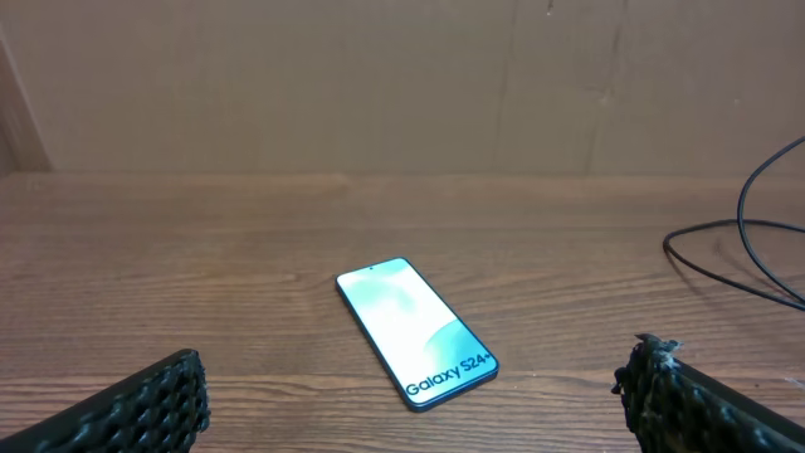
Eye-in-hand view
Question: On which side, left or right, of the fingers is the phone?
Answer: right

Question: Give me the range from the camera to the phone. (in millimetres) Leave out the unit.
Answer: 306

